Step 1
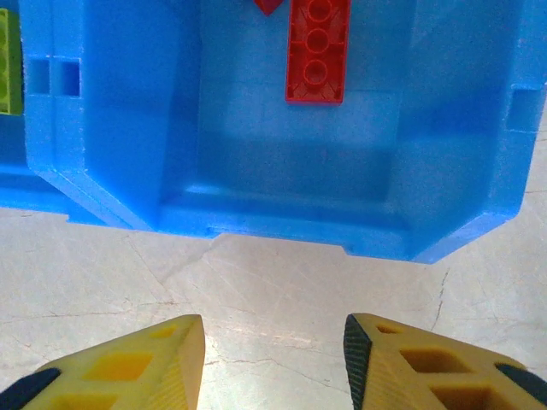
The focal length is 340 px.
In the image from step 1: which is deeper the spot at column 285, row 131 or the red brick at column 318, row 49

The spot at column 285, row 131.

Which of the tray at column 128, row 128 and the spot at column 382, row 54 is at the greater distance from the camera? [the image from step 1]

The spot at column 382, row 54.

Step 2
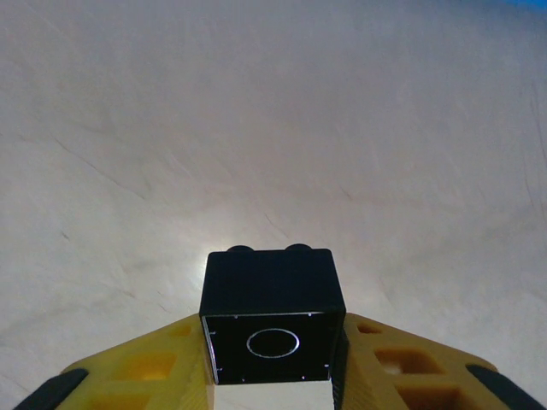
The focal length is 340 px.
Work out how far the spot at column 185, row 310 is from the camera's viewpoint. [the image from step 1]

244 millimetres.

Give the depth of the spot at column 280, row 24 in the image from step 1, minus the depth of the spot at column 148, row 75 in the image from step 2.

31 millimetres.

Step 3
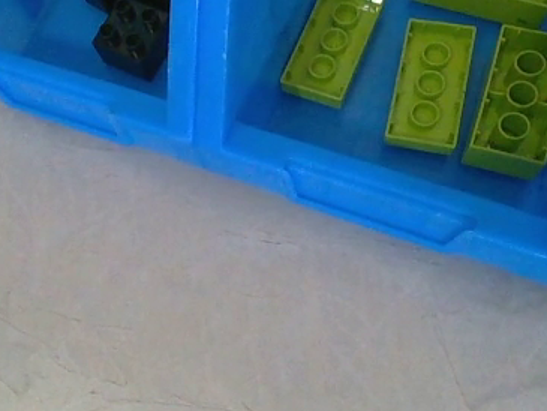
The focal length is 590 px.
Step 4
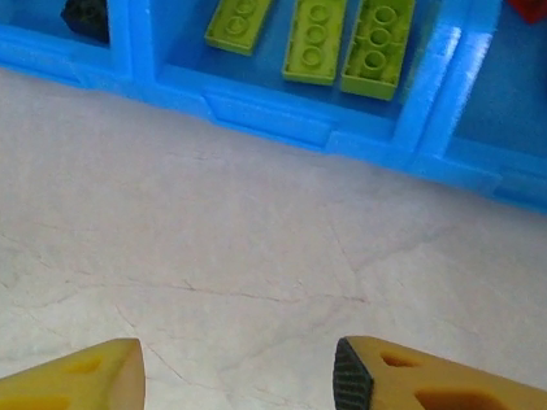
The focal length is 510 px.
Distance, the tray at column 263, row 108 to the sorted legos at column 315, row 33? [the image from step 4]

88 millimetres.

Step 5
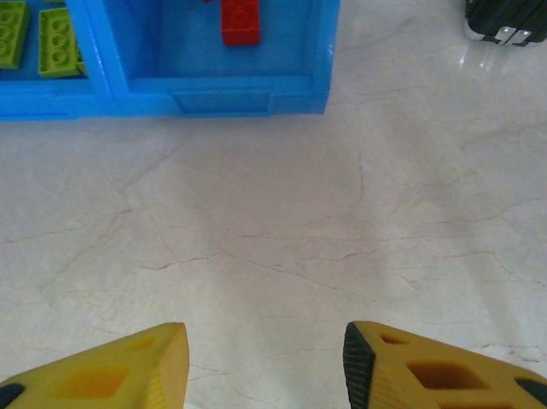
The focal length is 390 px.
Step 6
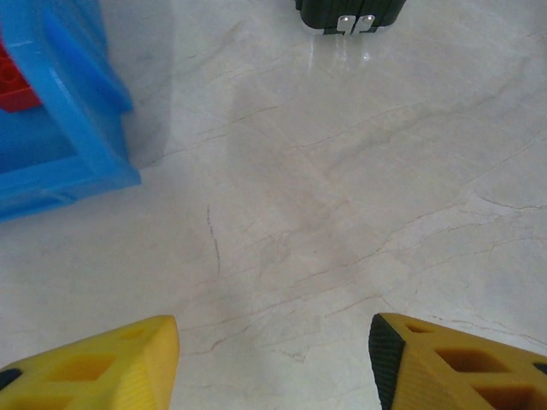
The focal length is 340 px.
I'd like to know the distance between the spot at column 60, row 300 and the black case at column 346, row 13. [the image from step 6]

257 millimetres.

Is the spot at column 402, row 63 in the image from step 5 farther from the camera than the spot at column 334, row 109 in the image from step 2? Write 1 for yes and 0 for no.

1

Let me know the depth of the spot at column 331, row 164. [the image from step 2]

170 millimetres.

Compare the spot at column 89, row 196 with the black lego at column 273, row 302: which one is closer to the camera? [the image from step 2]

The black lego at column 273, row 302.

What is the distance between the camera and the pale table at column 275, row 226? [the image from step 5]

299 millimetres.

